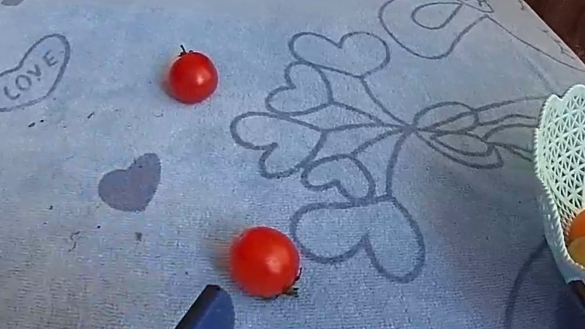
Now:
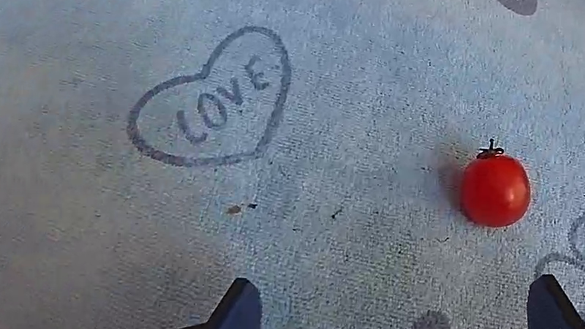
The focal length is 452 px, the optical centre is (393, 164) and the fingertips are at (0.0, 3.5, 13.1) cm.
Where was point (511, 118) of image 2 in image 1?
[221, 43]
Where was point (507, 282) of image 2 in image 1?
[207, 131]
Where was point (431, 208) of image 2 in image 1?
[153, 101]
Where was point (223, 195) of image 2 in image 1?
[26, 120]
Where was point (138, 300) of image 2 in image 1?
out of view
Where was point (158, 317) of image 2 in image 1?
out of view
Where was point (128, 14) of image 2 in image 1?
out of view
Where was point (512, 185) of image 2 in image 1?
[200, 73]
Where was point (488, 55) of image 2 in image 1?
[209, 12]
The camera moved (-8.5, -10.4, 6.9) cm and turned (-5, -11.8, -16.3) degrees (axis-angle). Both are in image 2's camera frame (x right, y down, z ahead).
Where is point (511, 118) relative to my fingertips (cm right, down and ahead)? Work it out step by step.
Same point in image 1: (221, 43)
Lens distortion: too large to triangulate
Depth by eye ≈ 22.2 cm
Right of the camera ≈ 6.0 cm
Down from the camera ≈ -2.3 cm
From the fingertips = (right, down, depth) − fingertips = (6.0, -2.3, 22.2) − (0.0, 3.5, 13.1) = (6.0, -5.8, 9.1) cm
Is that point where the fingertips would close? no
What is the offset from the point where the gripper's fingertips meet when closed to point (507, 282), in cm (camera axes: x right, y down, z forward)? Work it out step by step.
Same point in image 1: (207, 131)
Lens distortion: large, but it mostly cancels out here
Corrected for the turn = (207, 131) rotated by (5, 11.8, 16.3) degrees = (327, 58)
Parallax in y = 58 − 282 = -224 px
Pixels from centre = 58 − 164 = -106 px
Depth = (focal length × move down − pixels from centre × move ahead) / parallax = (452 × (-10.4) − (-106) × 6.9) / (-224) = (-4700.8 − (-731.4)) / (-224) = -3969.4 / (-224) = 17.7 cm
Right of the camera ≈ 4.7 cm
Down from the camera ≈ 4.9 cm
From the fingertips = (right, down, depth) − fingertips = (4.7, 4.9, 17.7) − (0.0, 3.5, 13.1) = (4.7, 1.4, 4.6) cm
Is that point where the fingertips would close? no
